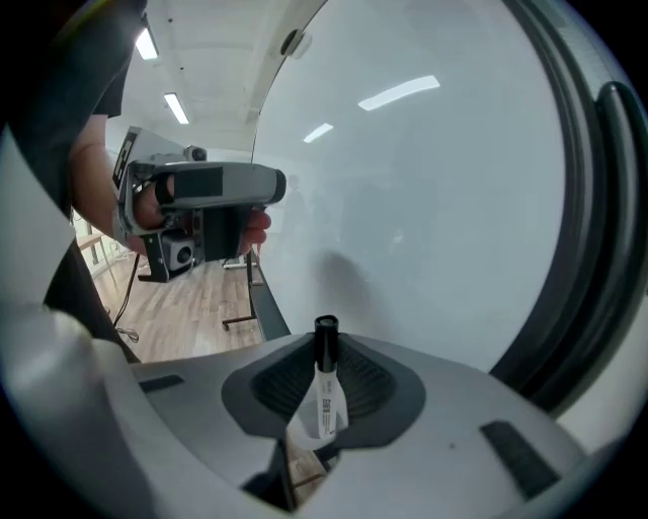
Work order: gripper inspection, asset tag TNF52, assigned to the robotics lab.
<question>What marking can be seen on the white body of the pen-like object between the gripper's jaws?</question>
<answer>It has dark printed lettering running along its length.</answer>
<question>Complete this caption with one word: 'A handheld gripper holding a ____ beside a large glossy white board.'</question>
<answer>marker</answer>
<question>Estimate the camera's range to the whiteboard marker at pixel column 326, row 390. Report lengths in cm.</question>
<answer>About 10.7 cm.</answer>
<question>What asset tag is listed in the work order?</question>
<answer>The asset tag listed is TNF52.</answer>
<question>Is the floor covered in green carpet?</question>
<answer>No, it isn't.</answer>
